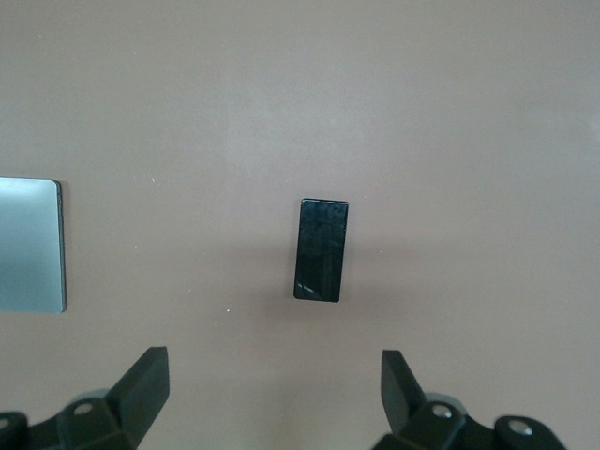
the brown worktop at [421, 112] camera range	21.1 in
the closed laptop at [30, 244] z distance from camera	22.0 in
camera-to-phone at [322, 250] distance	22.0 in
